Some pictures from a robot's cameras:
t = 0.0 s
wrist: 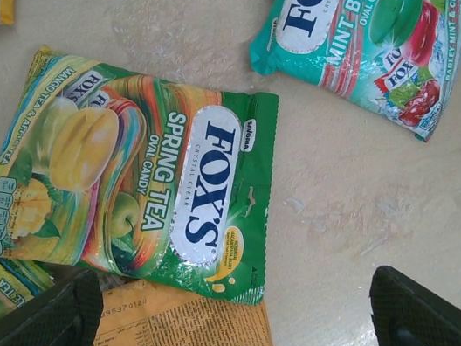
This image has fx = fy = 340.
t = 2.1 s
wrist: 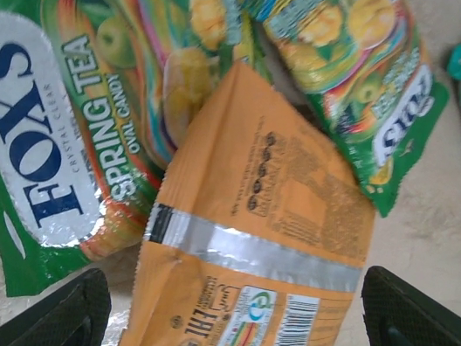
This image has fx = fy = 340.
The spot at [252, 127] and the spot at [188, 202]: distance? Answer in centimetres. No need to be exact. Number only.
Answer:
4
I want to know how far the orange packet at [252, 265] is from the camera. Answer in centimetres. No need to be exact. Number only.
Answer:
15
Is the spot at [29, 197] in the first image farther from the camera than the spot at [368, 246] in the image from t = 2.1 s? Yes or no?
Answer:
No.
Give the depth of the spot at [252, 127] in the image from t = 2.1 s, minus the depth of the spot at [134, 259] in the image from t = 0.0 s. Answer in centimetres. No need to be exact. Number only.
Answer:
-3
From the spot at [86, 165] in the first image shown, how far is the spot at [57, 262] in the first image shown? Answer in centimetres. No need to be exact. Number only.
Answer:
5
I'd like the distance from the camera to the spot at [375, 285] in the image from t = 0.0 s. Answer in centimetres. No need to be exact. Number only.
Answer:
9
